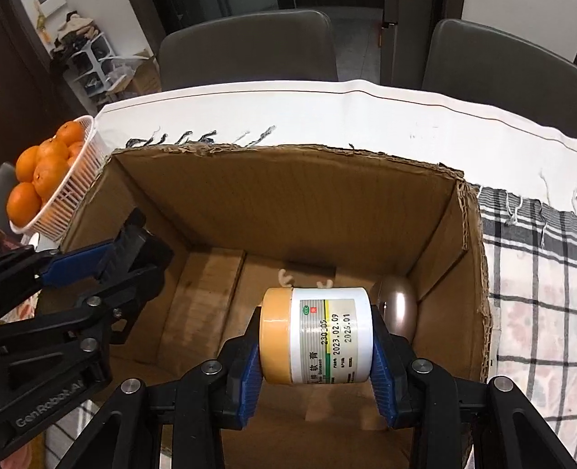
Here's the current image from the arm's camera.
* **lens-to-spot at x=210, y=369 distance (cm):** 8
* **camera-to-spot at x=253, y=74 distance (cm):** 45
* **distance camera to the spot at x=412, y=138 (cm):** 32
